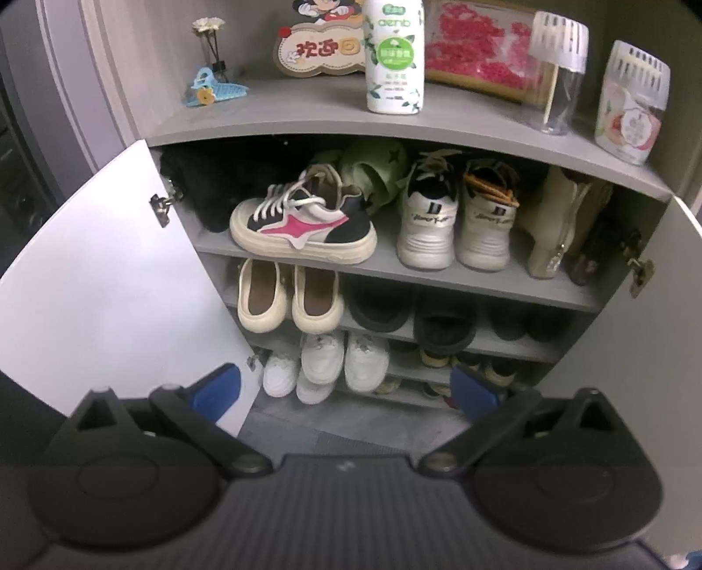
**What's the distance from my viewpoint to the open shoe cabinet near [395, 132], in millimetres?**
305 millimetres

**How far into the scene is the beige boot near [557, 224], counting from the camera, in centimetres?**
38.1 centimetres

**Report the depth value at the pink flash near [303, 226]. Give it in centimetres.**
45.8 centimetres

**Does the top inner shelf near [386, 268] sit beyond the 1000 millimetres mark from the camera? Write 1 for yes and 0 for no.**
0

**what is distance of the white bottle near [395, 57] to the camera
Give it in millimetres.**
256 millimetres

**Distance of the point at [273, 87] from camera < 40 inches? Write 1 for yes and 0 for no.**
1

